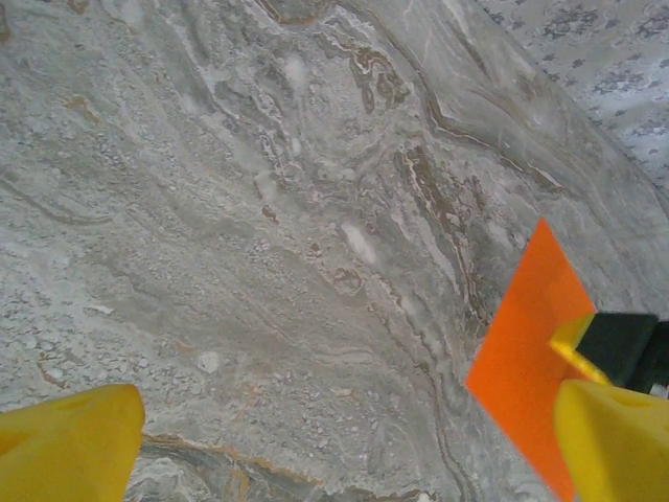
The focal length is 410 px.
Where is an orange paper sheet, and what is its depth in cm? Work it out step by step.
Pixel: (516, 373)
Endpoints: (519, 449), (544, 220)
Apparent size = sqrt((544 - 519)^2 + (449 - 220)^2) = 230 px
Physical size: about 21.0 cm
Depth = focal length * physical size / apparent size = 410 * 21.0 / 230 = 37.4 cm
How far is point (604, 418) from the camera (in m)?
0.08
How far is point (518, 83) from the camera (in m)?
0.40
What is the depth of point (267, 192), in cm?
22.6
